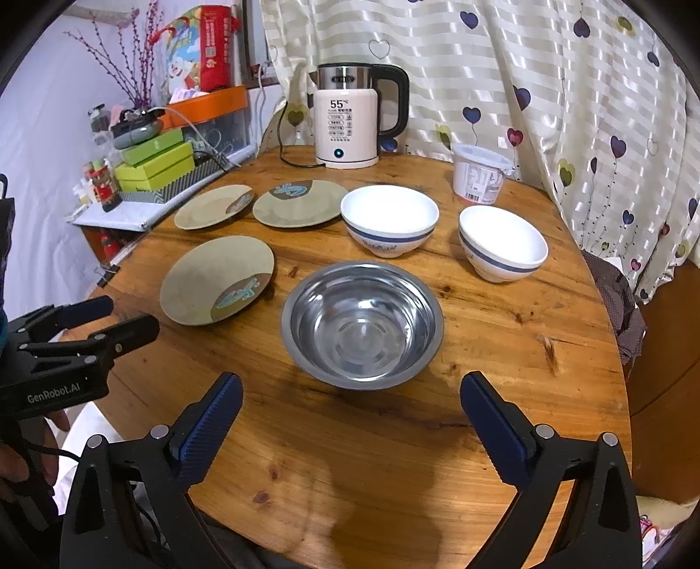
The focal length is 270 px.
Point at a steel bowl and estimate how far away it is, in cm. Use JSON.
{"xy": [363, 323], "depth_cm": 25.3}
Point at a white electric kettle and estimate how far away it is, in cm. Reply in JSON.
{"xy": [350, 123], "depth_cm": 45.8}
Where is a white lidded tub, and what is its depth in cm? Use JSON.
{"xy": [479, 175], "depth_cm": 38.5}
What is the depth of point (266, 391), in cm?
20.9
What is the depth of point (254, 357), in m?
0.231
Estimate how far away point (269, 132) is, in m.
0.605
